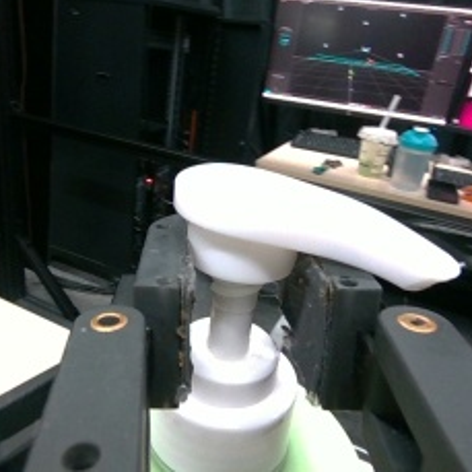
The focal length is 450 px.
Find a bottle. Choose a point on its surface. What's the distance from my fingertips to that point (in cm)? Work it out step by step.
Where the fingertips would meet: at (234, 250), depth ~ 11.2 cm
Bottle: at (417, 147), depth ~ 113.3 cm
Ahead = object depth - fingertip depth = 113.3 - 11.2 = 102.1 cm
Right of the fingertips ~ 54.5 cm
Down from the fingertips ~ -20.1 cm
Straight-line distance = sqrt(ahead**2 + right**2 + down**2) = sqrt(102.1**2 + 54.5**2 + (-20.1)**2) = 117.5 cm
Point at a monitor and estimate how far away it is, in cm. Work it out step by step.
Location: (359, 50)
Opposite edges: (273, 43), (461, 67)
Apparent size = sqrt((461 - 273)**2 + (67 - 43)**2) = 190 px
Actual size ~ 59.5 cm
Depth = focal length * actual size / apparent size = 450 * 59.5 / 190 = 140.9 cm
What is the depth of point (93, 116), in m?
1.66
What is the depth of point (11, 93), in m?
1.45
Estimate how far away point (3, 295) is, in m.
1.76
